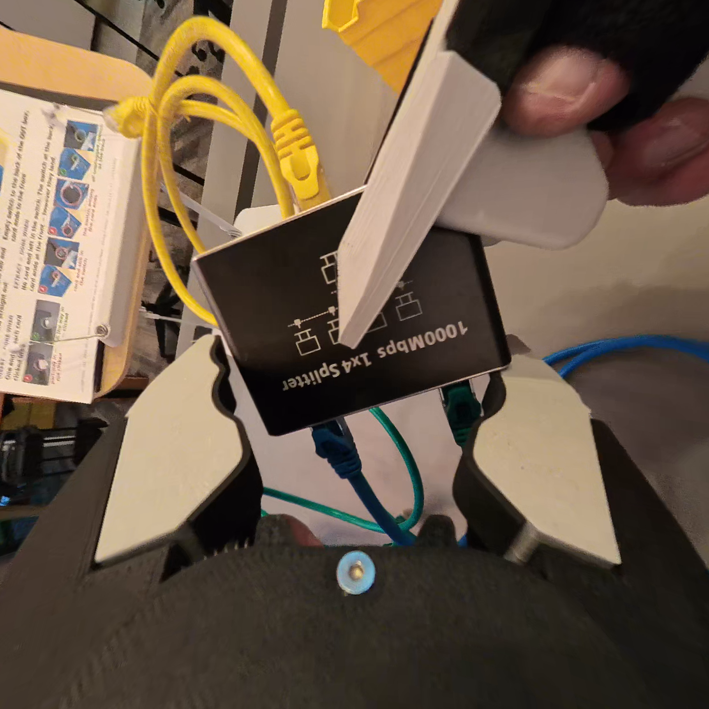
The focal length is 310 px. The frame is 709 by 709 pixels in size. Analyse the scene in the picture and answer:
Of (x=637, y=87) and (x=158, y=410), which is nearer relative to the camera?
(x=637, y=87)

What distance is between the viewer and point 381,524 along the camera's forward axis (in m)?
0.132

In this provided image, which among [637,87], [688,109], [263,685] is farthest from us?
[688,109]

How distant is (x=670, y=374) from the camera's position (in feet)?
0.590

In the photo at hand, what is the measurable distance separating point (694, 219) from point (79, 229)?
483mm

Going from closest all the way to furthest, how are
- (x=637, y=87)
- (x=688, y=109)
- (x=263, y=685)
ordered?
1. (x=263, y=685)
2. (x=637, y=87)
3. (x=688, y=109)

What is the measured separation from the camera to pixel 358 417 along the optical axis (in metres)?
0.321

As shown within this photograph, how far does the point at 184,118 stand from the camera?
2.612m

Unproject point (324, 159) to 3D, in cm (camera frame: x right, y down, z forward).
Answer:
(-3.7, -24.1, 39.1)

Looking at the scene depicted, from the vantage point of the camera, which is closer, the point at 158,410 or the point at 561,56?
the point at 561,56

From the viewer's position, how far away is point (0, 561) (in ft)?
9.312

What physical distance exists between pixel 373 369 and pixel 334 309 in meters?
0.022

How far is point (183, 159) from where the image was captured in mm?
2548

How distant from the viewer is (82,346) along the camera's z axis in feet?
1.018

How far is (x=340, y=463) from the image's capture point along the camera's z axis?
0.117m

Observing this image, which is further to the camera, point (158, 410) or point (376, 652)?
point (158, 410)

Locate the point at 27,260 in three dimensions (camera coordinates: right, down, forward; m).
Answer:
(-0.315, -0.091, 0.307)

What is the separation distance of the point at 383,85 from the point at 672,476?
42.4 centimetres

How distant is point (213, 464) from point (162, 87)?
5.93 inches

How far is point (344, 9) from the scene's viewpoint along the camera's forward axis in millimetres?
259

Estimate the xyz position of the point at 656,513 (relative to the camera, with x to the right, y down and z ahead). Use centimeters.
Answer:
(5.9, 3.1, 6.0)

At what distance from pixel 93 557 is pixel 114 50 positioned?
6466mm

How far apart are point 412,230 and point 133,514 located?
0.271 feet
